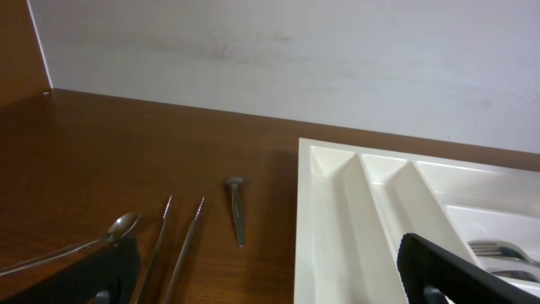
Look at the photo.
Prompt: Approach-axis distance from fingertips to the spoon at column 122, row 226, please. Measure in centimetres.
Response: Around 16.5 cm to go.

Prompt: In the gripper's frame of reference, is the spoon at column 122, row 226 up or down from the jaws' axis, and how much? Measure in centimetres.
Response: You'd move 13.5 cm down.

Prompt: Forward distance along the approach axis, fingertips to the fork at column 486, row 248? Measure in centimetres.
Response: 17.6 cm from the fingertips.

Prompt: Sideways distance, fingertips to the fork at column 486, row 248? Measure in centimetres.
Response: Close to 26.3 cm to the right.

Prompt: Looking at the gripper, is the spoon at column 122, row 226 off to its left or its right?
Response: That's left.

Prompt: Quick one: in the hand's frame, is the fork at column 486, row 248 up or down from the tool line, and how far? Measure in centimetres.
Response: Move the gripper 17.9 cm down.

